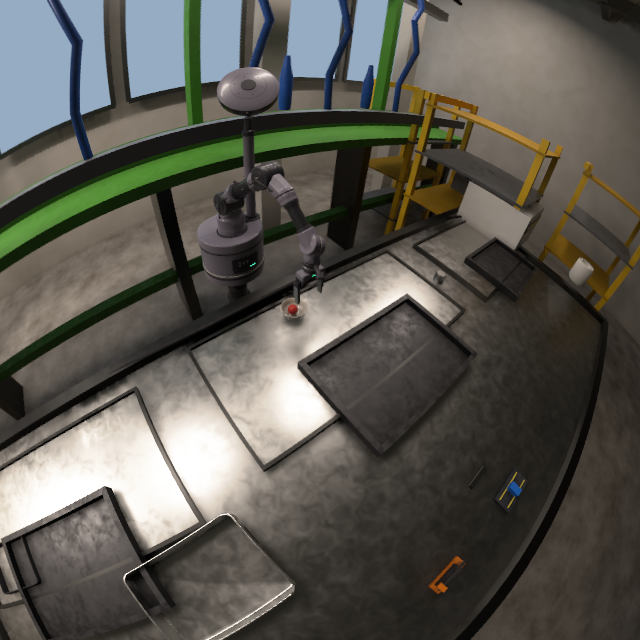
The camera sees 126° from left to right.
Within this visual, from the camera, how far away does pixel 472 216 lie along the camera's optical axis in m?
2.149

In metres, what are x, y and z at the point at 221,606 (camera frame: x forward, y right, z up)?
(0.565, -0.314, -0.913)

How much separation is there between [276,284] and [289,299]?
134 millimetres

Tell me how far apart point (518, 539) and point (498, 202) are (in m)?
2.247

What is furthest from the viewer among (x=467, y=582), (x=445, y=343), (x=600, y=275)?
(x=600, y=275)

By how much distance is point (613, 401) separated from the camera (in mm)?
2085

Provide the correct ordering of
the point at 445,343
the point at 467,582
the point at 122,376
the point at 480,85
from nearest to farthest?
the point at 467,582, the point at 122,376, the point at 445,343, the point at 480,85

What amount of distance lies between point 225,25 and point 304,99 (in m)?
1.777

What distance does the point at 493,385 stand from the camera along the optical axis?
3.980 ft

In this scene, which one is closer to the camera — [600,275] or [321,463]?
[321,463]

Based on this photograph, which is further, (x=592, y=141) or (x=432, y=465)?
(x=592, y=141)

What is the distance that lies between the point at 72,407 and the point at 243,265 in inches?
42.76

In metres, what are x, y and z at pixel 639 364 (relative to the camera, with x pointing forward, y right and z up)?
(2.488, 4.940, -0.688)

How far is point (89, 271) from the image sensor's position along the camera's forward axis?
105.48 inches

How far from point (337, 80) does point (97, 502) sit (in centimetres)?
532.4

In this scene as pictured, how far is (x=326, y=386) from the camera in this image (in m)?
1.083

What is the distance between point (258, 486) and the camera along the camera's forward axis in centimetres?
87.5

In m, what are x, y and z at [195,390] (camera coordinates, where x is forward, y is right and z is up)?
(1.085, -0.505, -0.286)

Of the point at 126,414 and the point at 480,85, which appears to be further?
the point at 480,85

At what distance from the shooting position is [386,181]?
414.4 centimetres

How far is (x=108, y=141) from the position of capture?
2.305m

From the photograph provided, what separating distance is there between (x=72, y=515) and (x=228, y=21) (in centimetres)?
446.5

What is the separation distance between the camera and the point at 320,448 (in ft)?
3.246
